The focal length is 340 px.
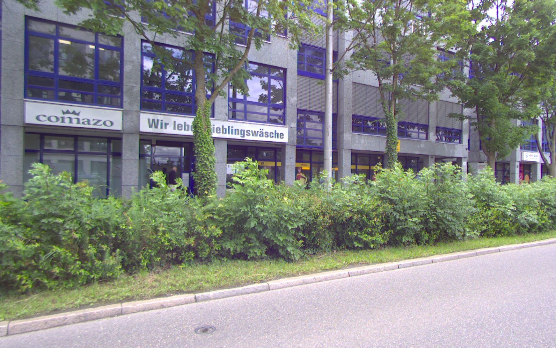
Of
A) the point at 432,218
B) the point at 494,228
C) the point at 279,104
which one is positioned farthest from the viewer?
the point at 279,104

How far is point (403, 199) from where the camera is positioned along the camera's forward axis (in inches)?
290

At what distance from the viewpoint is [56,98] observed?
12.6 m

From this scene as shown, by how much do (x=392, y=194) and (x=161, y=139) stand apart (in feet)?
42.2

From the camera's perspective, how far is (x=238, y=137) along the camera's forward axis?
16.1 meters

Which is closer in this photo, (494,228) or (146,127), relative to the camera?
(494,228)

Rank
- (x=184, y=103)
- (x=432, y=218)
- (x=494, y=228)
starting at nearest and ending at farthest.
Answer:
(x=432, y=218) < (x=494, y=228) < (x=184, y=103)

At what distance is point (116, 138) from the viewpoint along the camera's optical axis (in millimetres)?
16252

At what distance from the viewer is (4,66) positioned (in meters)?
11.8

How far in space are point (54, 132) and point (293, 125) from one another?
10.7 metres

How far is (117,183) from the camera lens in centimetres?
1634

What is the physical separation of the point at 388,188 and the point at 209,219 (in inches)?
182

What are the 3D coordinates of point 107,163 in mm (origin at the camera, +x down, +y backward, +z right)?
(-449, -15817, -7776)

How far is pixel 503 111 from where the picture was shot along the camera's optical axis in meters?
19.5

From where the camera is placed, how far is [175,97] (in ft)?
48.4

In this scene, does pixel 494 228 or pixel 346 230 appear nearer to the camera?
pixel 346 230

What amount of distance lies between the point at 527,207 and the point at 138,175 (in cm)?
1556

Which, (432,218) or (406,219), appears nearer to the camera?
(406,219)

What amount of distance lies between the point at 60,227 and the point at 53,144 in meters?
12.8

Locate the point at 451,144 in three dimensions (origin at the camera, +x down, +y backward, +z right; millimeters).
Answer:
(-2033, -24297, 12339)

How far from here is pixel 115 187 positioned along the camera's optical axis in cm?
1622

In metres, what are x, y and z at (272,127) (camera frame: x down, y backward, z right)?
(-2.19, -16.77, -0.24)

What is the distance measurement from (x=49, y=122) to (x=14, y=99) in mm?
1205
